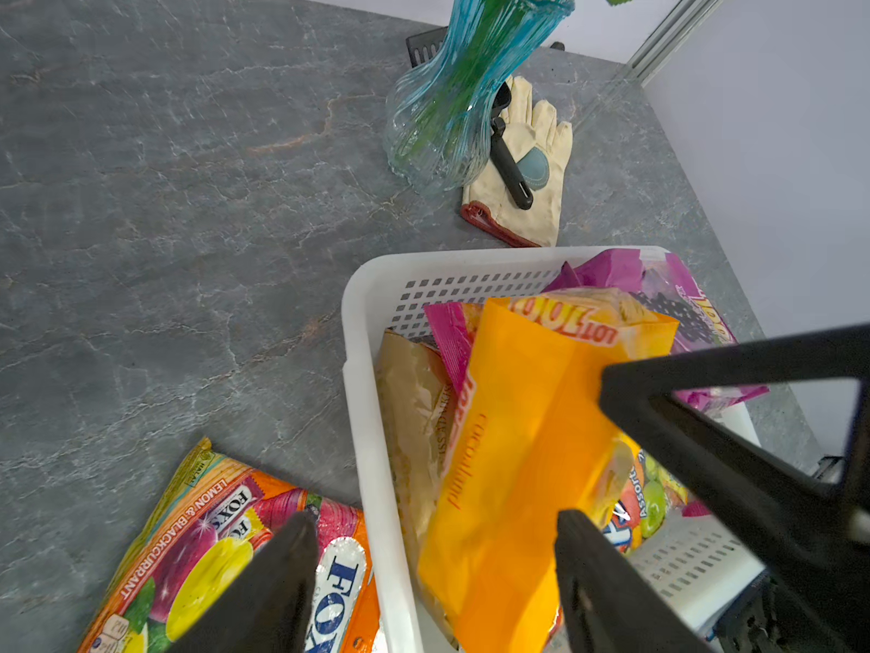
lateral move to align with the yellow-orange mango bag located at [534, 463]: right 0.037m
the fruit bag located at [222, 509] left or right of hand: left
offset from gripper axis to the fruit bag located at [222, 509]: left 0.131m, down 0.114m
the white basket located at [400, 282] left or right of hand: left
